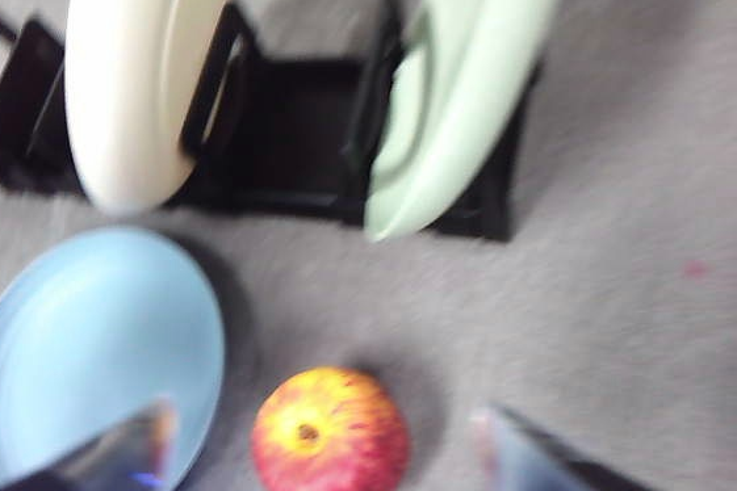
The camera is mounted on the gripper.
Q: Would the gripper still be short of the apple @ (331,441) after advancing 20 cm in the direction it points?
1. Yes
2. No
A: 2
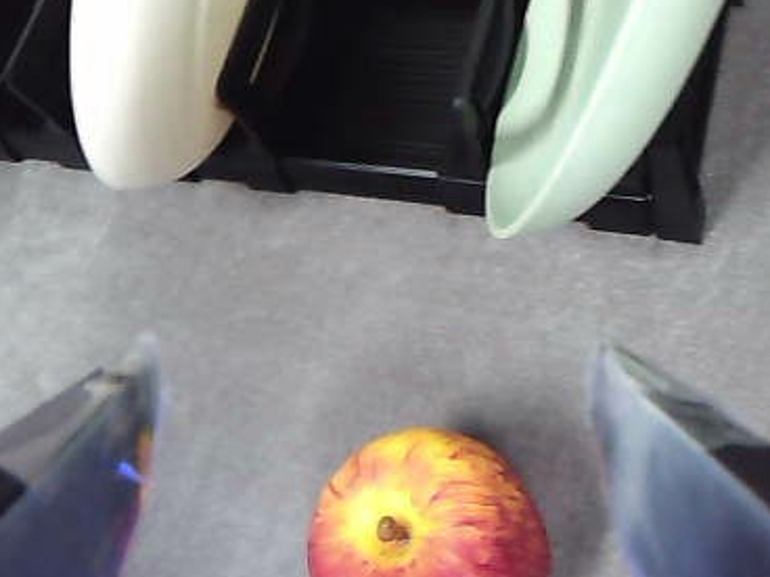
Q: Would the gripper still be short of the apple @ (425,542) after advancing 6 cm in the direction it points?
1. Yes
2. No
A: 1
